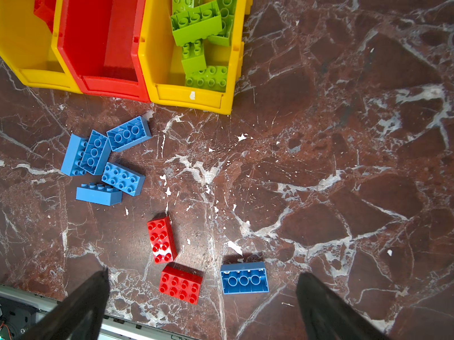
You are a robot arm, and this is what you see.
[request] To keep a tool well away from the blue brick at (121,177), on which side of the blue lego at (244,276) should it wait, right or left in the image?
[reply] Right.
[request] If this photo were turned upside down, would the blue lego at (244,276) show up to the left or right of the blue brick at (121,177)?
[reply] Left.
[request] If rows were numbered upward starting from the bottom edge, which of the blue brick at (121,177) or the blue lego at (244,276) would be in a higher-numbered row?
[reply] The blue brick.
